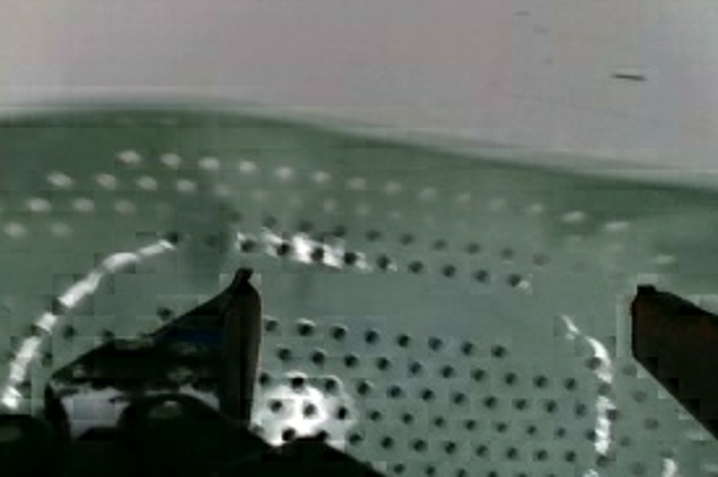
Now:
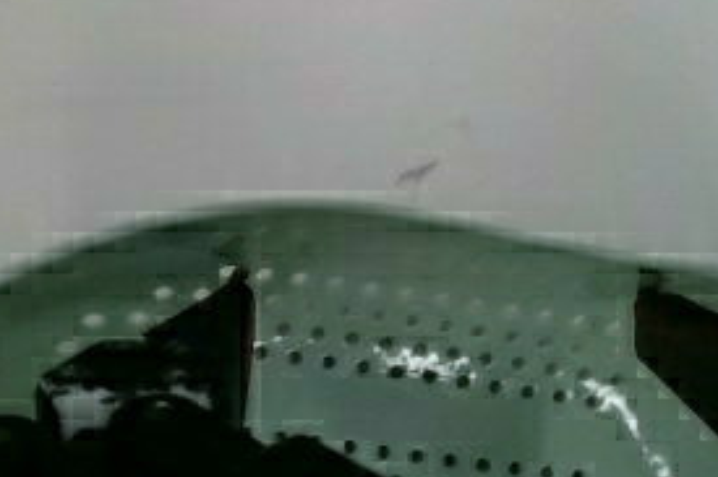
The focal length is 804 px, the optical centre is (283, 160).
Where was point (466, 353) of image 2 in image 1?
out of view
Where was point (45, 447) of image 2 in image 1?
on the gripper
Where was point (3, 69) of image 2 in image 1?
out of view
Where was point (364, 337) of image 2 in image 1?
out of view
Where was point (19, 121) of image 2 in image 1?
out of view
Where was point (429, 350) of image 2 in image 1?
out of view
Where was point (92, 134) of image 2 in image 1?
out of view
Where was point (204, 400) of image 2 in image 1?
on the gripper
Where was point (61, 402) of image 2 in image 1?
on the gripper
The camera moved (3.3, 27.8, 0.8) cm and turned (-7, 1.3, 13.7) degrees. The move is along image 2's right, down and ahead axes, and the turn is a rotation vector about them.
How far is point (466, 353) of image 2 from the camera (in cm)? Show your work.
In image 1: out of view, so can't triangulate
Estimated depth ≈ 18.6 cm
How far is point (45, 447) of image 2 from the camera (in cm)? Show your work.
In image 1: it moves with the camera, so can't triangulate
Estimated depth ≈ 9.3 cm
